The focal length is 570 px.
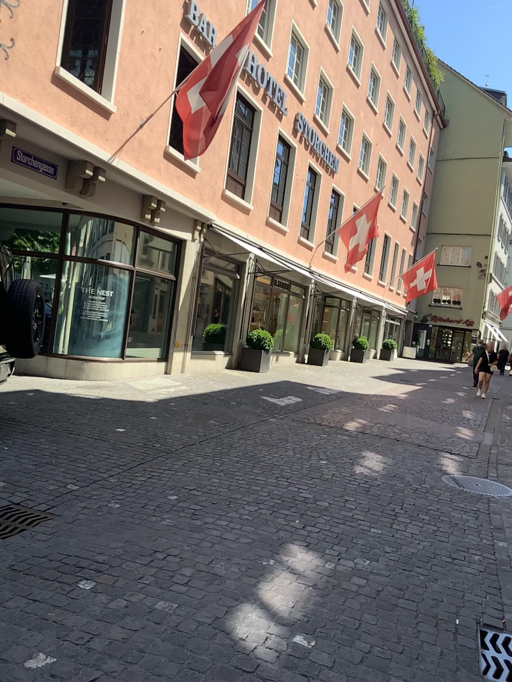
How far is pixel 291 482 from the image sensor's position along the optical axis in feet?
16.2

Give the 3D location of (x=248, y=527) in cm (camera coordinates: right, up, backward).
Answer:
(-6, -125, -377)

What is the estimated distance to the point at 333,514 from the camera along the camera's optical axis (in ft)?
14.0

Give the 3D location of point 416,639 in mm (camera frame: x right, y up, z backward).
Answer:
(751, -1421, -2697)

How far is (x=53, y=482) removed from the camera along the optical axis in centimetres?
431

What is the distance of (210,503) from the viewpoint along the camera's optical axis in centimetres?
417

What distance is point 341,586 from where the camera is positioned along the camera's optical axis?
312cm

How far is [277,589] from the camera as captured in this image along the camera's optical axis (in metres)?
2.96

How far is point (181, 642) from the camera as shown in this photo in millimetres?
2361

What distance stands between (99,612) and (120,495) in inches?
66.5

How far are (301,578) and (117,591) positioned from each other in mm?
1007

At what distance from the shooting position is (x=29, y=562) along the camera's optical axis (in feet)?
9.65

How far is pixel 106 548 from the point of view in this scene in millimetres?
3199

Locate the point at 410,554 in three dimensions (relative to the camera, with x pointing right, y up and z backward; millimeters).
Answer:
(1004, -1408, -3732)
